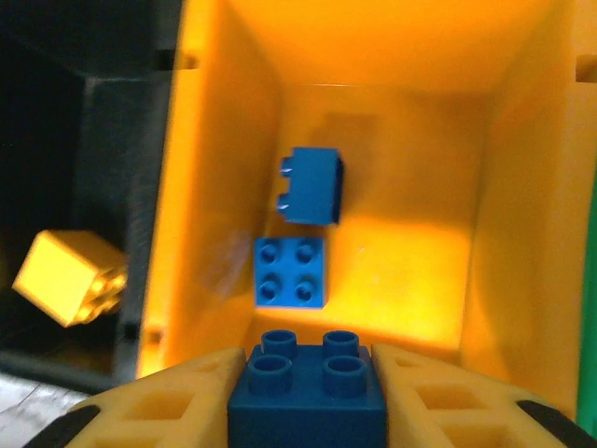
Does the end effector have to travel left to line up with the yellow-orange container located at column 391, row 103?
No
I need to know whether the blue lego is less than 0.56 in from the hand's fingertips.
No
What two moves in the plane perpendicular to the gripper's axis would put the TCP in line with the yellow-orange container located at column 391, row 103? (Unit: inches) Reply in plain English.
To center the yellow-orange container located at column 391, row 103 on the tool axis, the gripper moves 1.7 in to the right and 2.0 in up.
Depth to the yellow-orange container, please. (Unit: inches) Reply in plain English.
The depth at the yellow-orange container is 6.9 in.
